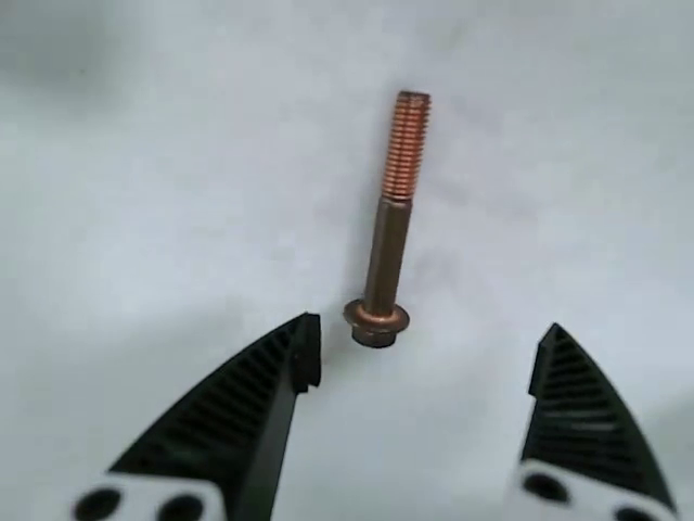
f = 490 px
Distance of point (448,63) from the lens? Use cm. approx. 13.8 cm
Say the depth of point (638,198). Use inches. approx. 6.4 in
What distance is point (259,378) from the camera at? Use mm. approx. 106 mm
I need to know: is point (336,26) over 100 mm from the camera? yes
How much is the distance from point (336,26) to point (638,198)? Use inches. approx. 4.4 in
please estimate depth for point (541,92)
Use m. approx. 0.143 m
